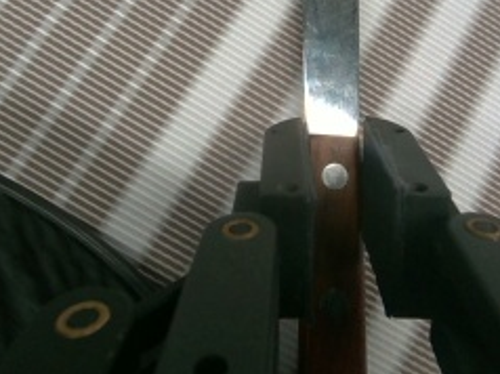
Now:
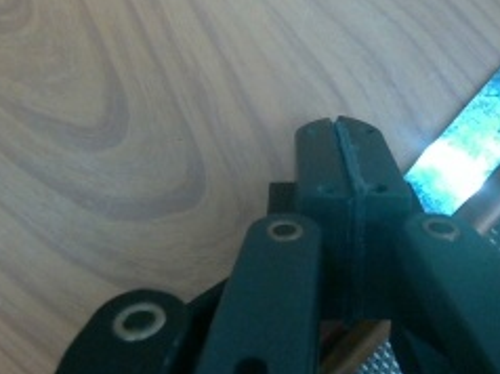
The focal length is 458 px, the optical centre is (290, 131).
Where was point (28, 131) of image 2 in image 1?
out of view
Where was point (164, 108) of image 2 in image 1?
out of view
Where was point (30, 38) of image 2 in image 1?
out of view
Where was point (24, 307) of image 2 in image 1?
out of view
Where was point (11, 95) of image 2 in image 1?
out of view
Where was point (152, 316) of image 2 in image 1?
on the gripper
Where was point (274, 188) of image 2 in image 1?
on the gripper
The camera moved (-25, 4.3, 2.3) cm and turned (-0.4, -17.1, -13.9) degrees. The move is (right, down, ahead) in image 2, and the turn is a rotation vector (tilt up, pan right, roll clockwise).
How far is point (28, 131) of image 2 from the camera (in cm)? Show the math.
Same point in image 1: out of view, so can't triangulate
Estimated depth ≈ 12.3 cm
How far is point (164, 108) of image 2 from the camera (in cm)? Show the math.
Same point in image 1: out of view, so can't triangulate
Estimated depth ≈ 11.9 cm
